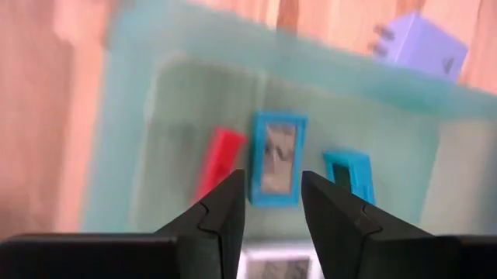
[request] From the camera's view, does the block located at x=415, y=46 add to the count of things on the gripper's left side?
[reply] no
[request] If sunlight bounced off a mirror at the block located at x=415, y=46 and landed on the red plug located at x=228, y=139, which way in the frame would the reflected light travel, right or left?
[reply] left
